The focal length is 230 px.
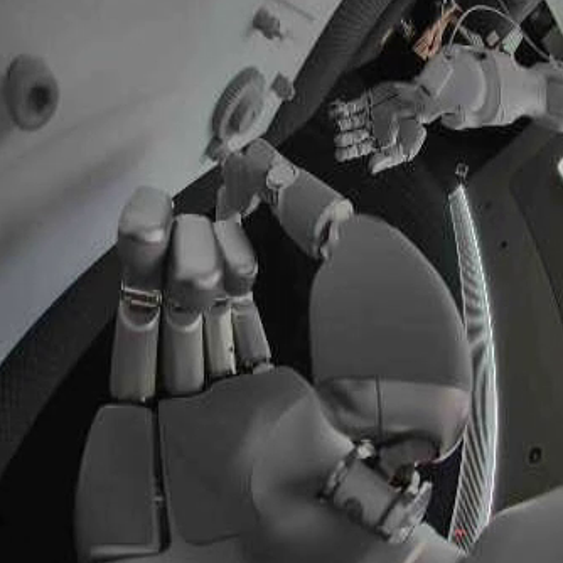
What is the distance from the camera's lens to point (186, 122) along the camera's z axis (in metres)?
0.135

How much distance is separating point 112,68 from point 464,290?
202.7cm

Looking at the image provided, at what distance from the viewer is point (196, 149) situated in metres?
0.177

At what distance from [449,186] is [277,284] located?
2526 mm

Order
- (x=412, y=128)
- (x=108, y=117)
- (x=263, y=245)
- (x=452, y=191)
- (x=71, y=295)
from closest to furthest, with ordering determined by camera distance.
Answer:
1. (x=108, y=117)
2. (x=71, y=295)
3. (x=412, y=128)
4. (x=263, y=245)
5. (x=452, y=191)

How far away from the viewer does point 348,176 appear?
1.181 meters

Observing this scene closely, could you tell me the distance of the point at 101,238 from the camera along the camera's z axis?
0.428ft

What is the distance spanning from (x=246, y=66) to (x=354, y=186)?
3.795ft

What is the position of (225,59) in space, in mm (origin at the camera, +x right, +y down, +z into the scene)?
(-38, -118, 119)

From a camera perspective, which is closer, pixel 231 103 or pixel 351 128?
pixel 231 103

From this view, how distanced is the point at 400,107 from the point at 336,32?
0.475 feet

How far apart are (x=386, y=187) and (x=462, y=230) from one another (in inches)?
43.92

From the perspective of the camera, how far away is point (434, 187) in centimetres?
188.7

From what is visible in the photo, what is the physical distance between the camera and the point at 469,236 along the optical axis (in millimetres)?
1651

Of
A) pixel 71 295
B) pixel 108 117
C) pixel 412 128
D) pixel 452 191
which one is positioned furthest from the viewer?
pixel 452 191

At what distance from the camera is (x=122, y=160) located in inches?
4.03

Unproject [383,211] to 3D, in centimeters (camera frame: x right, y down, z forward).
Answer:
(60.9, -31.9, 124.6)

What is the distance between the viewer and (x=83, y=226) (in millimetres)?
104

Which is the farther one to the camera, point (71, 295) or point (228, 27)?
point (71, 295)

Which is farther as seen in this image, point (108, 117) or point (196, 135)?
point (196, 135)

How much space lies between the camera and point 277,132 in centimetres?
40.9

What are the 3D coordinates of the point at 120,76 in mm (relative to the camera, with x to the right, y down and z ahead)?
(-68, -66, 63)

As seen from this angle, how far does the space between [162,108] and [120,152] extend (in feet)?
0.105
